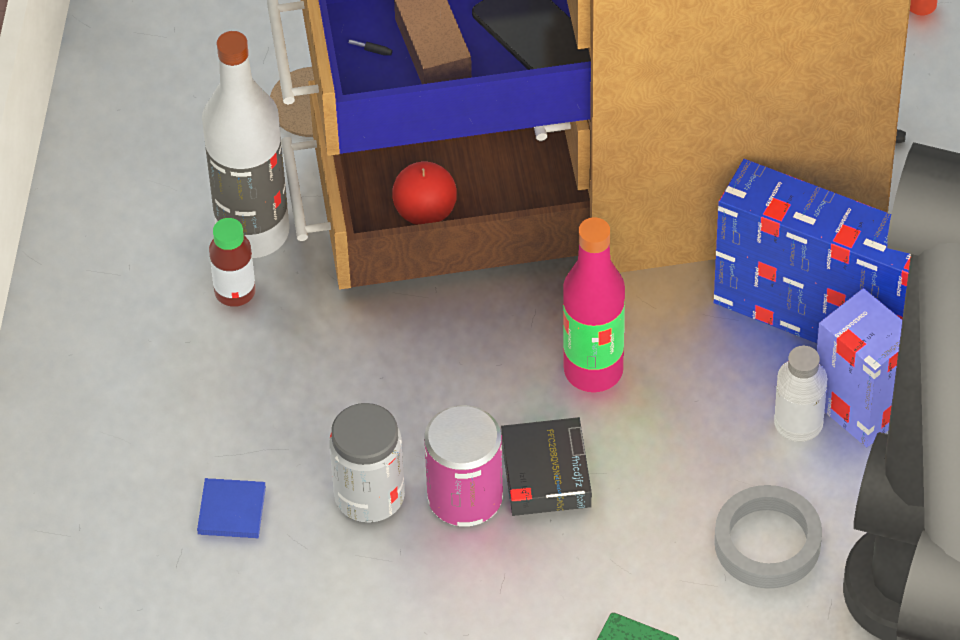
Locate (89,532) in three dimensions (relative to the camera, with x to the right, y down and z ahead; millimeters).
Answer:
(-382, 208, 3874)

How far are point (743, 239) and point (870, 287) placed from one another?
136mm

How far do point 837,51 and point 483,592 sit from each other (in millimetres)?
622

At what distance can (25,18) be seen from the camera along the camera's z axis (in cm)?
403.0

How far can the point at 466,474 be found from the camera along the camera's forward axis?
12.431 feet

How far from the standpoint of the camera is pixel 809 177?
3962mm

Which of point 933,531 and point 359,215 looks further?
point 359,215

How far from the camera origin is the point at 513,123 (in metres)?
3.848

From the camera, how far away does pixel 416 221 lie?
13.242 ft

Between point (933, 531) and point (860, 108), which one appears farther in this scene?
point (860, 108)

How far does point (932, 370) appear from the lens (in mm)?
3322

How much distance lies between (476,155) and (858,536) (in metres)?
0.593

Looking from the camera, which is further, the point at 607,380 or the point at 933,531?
the point at 607,380

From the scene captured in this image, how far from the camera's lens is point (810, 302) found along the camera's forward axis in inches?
154.98

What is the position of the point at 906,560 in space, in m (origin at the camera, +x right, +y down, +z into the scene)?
(0.398, 0.225, 3.704)

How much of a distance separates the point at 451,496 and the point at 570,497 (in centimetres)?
12.1

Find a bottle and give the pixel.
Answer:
(800, 395)

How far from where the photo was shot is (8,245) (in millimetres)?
4027
